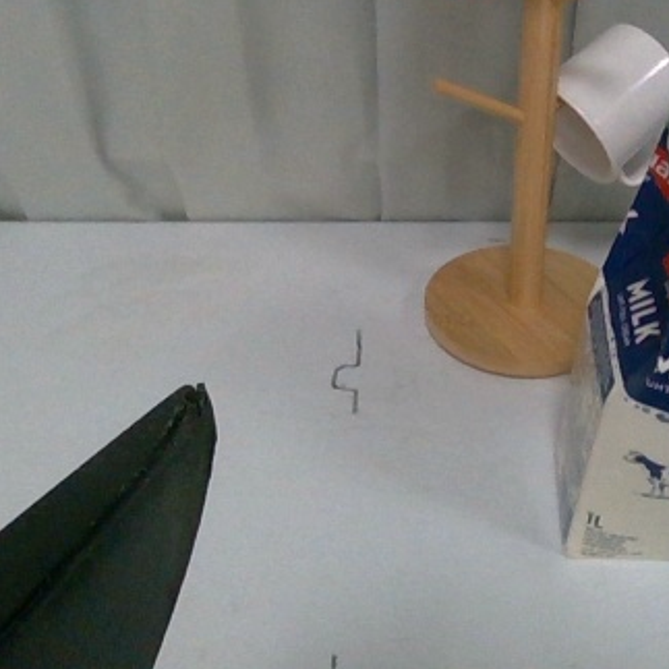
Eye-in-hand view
### What is the forward (approach-axis) distance from the jaw tips to the wooden mug tree at <506, 305>?
Approx. 34.4 centimetres

